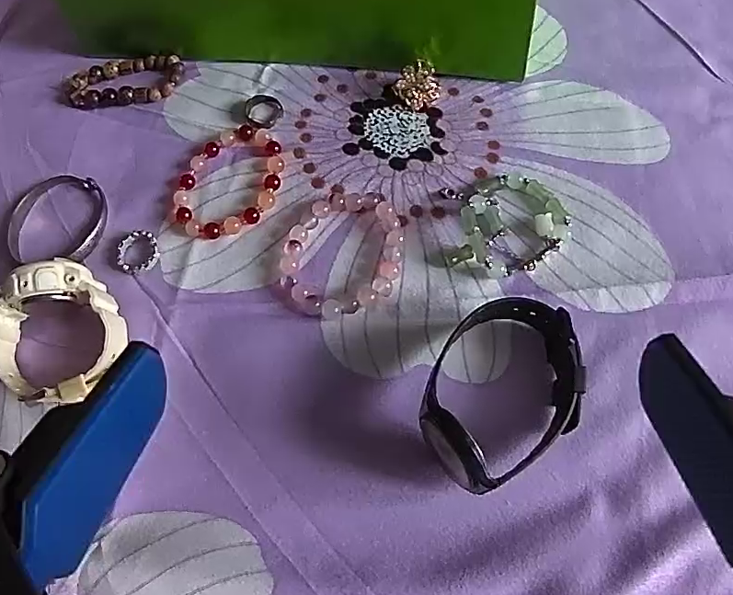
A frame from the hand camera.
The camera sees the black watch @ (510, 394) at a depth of 8.3 inches.
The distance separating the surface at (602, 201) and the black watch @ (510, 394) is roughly 3.9 inches.
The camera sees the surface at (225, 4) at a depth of 10.0 inches.
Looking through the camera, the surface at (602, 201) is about 9.3 inches away.
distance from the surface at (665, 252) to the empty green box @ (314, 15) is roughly 7.9 inches
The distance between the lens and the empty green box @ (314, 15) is 9.9 inches.
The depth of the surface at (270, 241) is 9.7 inches.
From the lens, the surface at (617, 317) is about 8.5 inches away.
